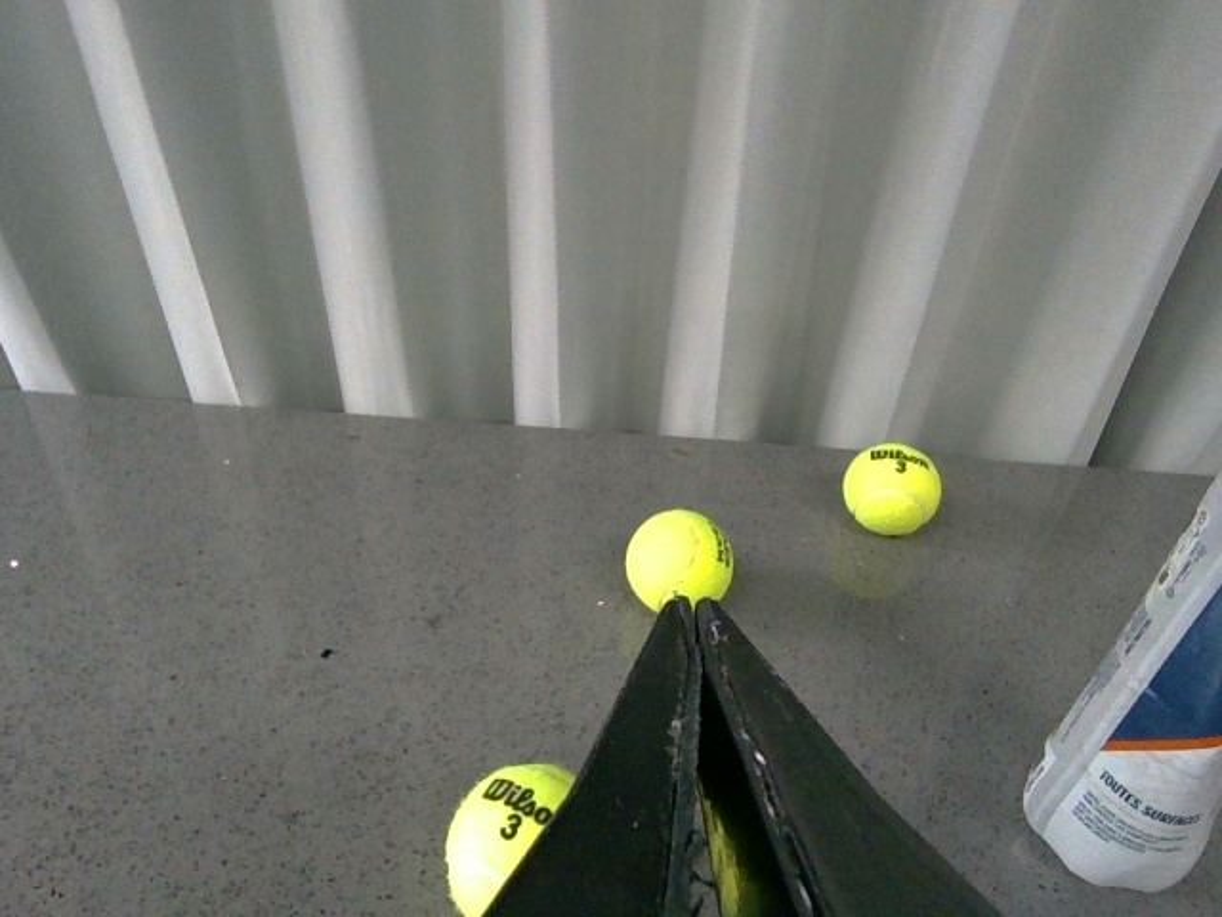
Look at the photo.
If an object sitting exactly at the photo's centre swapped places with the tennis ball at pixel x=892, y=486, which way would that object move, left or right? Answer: right
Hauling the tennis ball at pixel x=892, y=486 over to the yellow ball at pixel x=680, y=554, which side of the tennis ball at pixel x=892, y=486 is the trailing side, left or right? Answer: right
